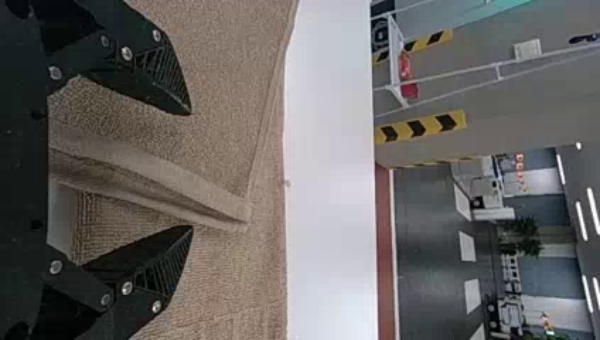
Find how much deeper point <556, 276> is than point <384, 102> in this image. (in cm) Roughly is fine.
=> 836 centimeters
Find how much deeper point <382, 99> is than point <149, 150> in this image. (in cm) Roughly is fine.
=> 199 centimeters
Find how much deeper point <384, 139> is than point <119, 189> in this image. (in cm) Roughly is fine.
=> 204 centimeters
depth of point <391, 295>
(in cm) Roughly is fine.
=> 266 centimeters
